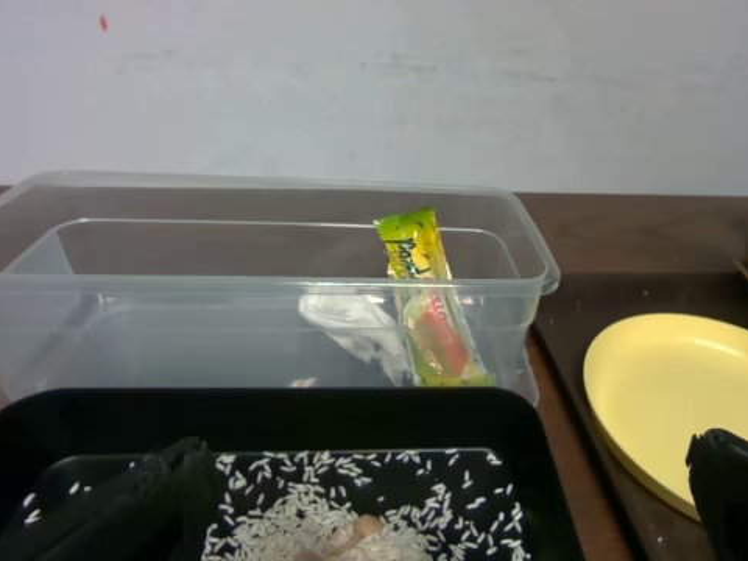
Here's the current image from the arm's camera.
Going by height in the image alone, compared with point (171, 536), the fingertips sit higher.
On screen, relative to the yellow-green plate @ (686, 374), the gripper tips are lower.
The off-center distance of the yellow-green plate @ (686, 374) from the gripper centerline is 171 mm to the right.
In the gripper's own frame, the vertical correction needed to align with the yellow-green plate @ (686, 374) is 149 mm down.
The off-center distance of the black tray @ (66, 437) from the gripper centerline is 197 mm to the left.
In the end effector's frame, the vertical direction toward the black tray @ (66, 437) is down.
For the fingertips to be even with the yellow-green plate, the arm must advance 227 mm.
